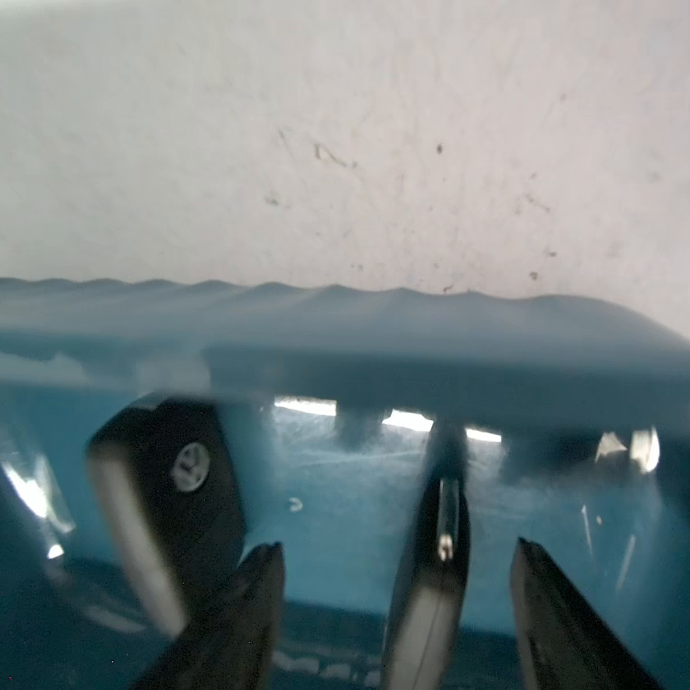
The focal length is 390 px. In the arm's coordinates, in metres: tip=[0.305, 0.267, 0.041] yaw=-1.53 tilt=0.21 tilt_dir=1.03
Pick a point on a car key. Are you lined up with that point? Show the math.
Car key: at (436, 538)
Where the gripper would land: (402, 565)
Error right in the image ≈ 0.007 m
Error up in the image ≈ 0.009 m
Image right, in the arm's axes = (cos(yaw), sin(yaw)) = (cos(-1.53), sin(-1.53)) = (0.041, -0.999)
Image up, in the arm's axes = (-sin(yaw), cos(yaw)) = (0.999, 0.041)
Move = error right · image right + error up · image up = 0.007 · (0.041, -0.999) + 0.009 · (0.999, 0.041) = (0.009, -0.007) m
Goal = tip + move = (0.305, 0.267) + (0.009, -0.007) = (0.314, 0.260) m
Length of the move = √(0.009² + (-0.007)²) = 0.011 m
Lined up (within 0.02 m)? 0.011 < 0.02, so yes
